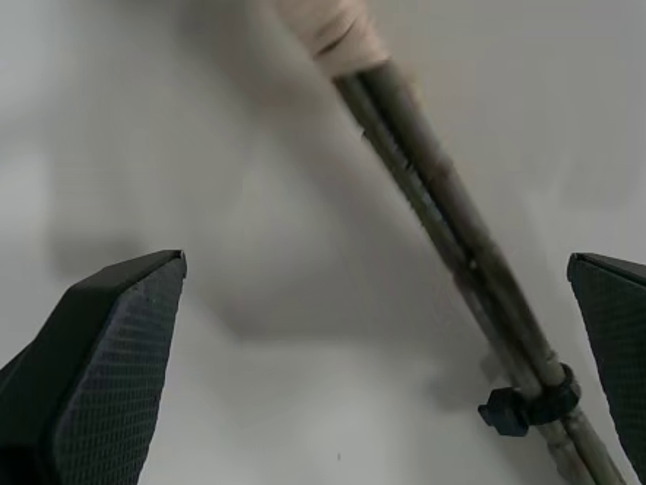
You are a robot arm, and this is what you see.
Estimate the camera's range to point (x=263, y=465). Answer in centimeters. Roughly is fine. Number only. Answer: 13
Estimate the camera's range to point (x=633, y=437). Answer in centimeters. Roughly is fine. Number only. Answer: 8
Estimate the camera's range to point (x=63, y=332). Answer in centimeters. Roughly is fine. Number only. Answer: 7
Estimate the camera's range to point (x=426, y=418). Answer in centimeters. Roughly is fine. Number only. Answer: 12
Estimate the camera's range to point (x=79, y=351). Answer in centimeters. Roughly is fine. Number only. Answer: 7
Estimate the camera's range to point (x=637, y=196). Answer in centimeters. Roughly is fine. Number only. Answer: 11
